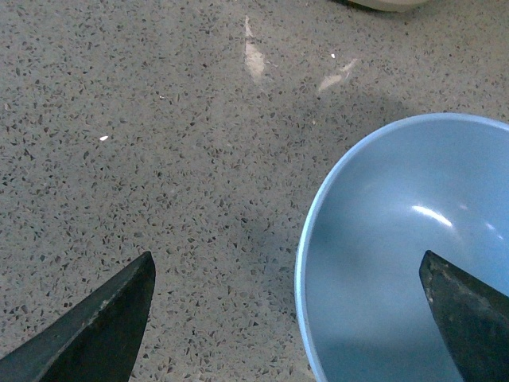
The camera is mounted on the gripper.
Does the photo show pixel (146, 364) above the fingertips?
no
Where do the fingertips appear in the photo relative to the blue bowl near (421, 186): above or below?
below
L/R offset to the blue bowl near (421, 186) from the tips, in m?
right: 0.076
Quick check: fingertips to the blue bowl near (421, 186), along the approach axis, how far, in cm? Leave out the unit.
6.3
